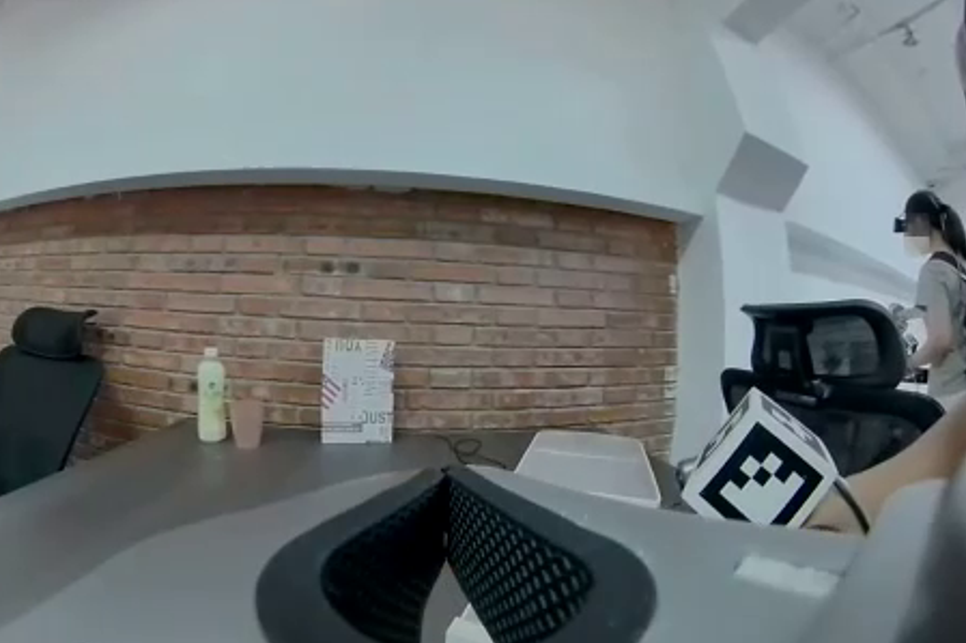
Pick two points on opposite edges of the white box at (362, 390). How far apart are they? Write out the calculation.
Physical size: about 16.9 cm
Opposite edges: (323, 390), (392, 391)
Apparent size = sqrt((392 - 323)^2 + (391 - 390)^2) = 69 px
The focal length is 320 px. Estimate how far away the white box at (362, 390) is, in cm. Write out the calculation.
Distance from the camera = focal length * physical size / apparent size = 320 * 16.9 / 69 = 78.4 cm
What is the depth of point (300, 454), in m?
0.653
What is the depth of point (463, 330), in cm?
90.9
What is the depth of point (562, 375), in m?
0.934
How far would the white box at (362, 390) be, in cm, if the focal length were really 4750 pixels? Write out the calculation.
Distance from the camera = focal length * physical size / apparent size = 4750 * 16.9 / 69 = 1163.4 cm
